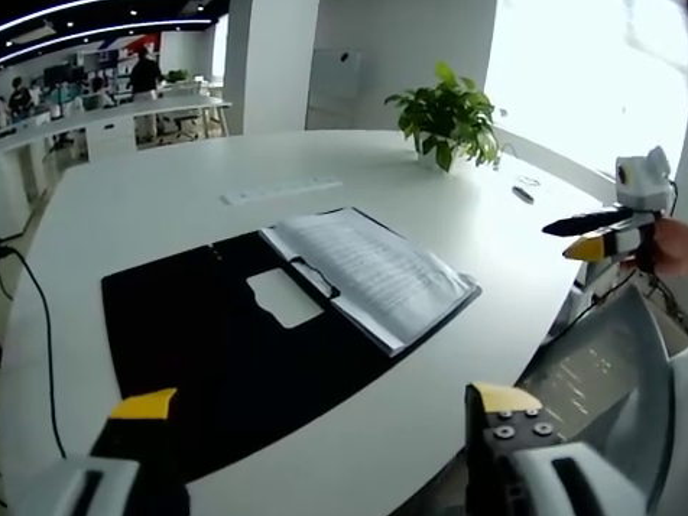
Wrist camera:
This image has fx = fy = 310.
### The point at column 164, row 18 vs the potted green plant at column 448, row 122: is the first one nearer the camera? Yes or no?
no

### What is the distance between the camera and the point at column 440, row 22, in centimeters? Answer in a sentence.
The range from the camera to the point at column 440, row 22 is 217.4cm.

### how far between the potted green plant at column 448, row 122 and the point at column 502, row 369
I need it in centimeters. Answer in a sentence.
The distance of the potted green plant at column 448, row 122 from the point at column 502, row 369 is about 78.9cm.

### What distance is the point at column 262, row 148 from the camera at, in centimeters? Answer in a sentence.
Relative to the camera, the point at column 262, row 148 sits at a depth of 94.5cm.

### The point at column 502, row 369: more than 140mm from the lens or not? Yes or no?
yes

